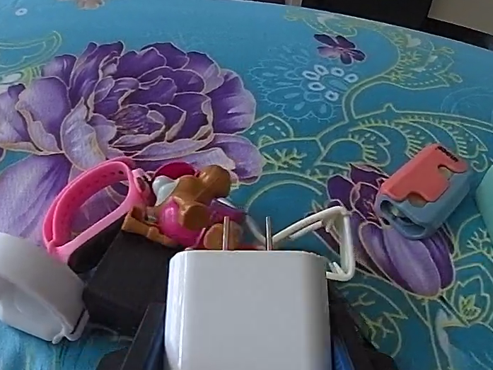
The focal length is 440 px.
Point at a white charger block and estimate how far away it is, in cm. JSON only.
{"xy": [247, 348], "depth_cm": 9.3}
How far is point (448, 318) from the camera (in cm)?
20.6
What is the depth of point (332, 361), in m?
0.095
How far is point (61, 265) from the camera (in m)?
0.167
